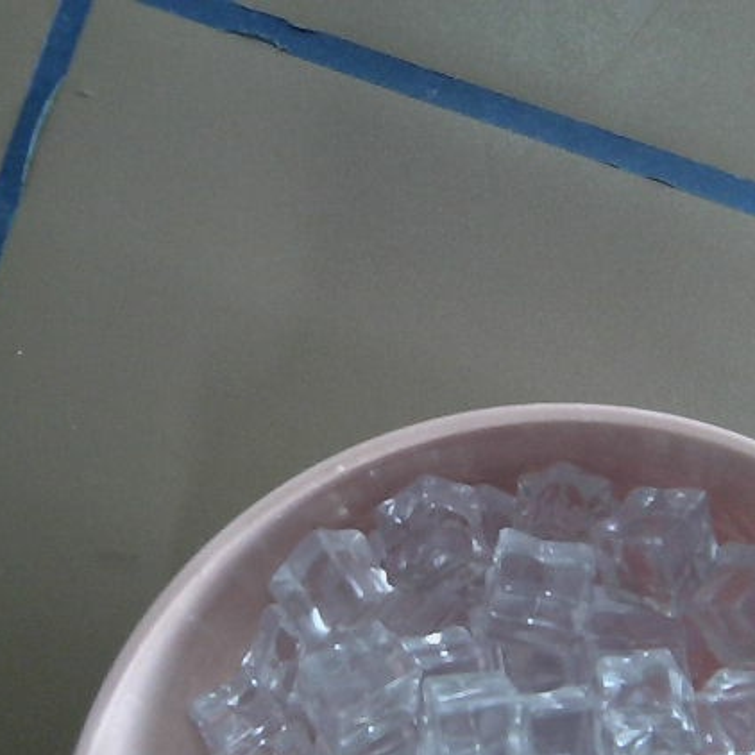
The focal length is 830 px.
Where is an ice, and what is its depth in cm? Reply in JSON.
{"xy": [331, 585], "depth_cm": 21.1}
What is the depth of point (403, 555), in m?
0.211
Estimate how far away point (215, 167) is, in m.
0.262
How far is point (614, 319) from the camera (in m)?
0.263
